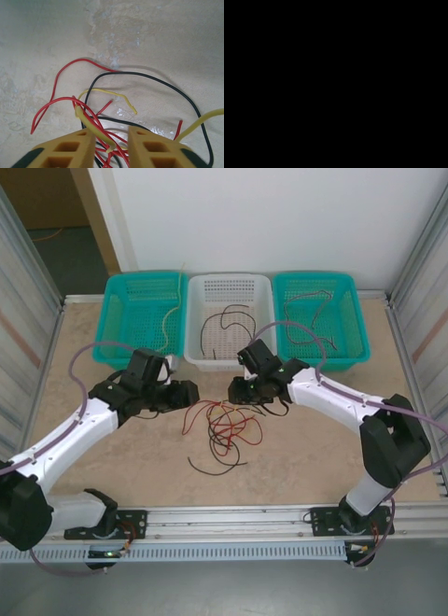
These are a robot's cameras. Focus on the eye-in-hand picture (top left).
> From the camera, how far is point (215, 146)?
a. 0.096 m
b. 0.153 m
b
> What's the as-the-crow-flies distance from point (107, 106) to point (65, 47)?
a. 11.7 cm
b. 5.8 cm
a
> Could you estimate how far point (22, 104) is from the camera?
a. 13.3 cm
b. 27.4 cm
b
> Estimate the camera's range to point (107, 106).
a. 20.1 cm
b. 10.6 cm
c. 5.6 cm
a
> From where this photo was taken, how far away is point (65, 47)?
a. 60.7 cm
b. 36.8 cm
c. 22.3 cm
c
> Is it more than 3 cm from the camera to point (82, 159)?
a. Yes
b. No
a
